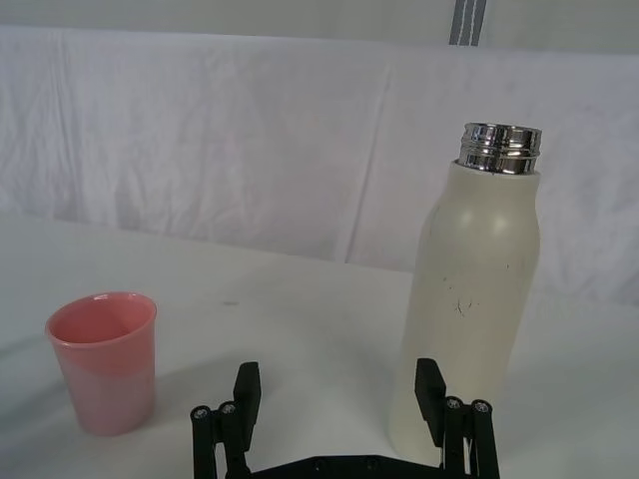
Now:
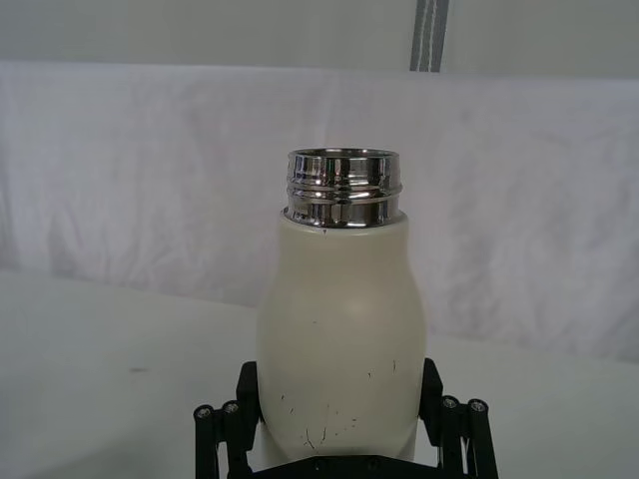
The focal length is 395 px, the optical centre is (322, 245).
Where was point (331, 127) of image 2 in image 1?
[387, 95]
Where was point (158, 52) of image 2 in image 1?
[206, 21]
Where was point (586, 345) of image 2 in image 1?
[605, 295]
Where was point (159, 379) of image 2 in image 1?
[249, 310]
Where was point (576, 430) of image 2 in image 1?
[601, 353]
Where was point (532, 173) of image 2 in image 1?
[568, 140]
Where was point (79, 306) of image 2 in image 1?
[158, 255]
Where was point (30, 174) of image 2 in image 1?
[100, 136]
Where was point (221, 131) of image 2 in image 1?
[283, 98]
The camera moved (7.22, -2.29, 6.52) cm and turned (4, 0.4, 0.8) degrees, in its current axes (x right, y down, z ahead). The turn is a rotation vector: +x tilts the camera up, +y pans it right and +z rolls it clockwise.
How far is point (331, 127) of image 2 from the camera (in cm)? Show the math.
In image 1: (387, 95)
Lens distortion: small
Corrected for the turn = (387, 95) rotated by (-4, -0.4, -0.8) degrees = (381, 125)
Disparity in x = 381 - 331 = 50 px
Pixels from centre = 381 - 322 = 59 px
Depth = (focal length * move right - pixels from centre * move ahead) / disparity = (395 * 7.22 - 59 * 6.52) / 50 = (2851.9 - 384.68) / 50 = 2467.22 / 50 = 49.3 cm
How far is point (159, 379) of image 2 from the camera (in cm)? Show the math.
In image 1: (249, 310)
Lens distortion: small
Corrected for the turn = (249, 310) rotated by (-4, -0.4, -0.8) degrees = (246, 340)
Disparity in x = 246 - 159 = 87 px
Pixels from centre = 246 - 322 = -76 px
Depth = (focal length * move right - pixels from centre * move ahead) / disparity = (395 * 7.22 - (-76) * 6.52) / 87 = (2851.9 - (-495.52)) / 87 = 3347.42 / 87 = 38.5 cm
